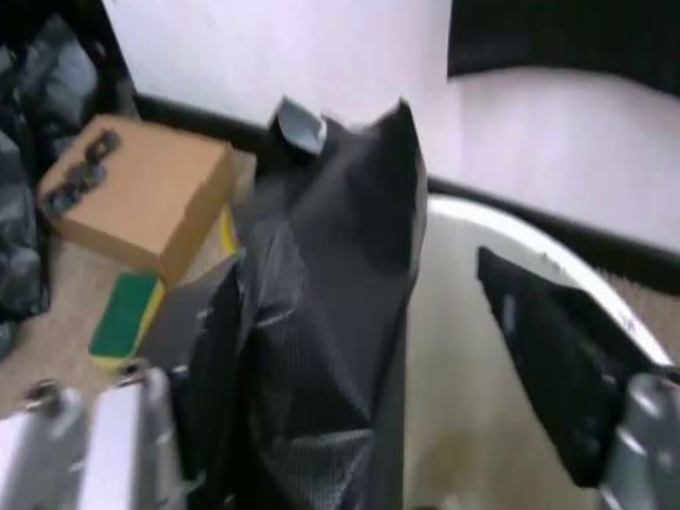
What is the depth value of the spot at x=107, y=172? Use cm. approximately 65.4 cm
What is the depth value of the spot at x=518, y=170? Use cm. approximately 52.9 cm
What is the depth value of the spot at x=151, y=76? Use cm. approximately 74.8 cm
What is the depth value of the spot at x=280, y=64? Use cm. approximately 60.5 cm
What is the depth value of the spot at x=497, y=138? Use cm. approximately 51.9 cm
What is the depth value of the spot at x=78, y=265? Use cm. approximately 62.6 cm
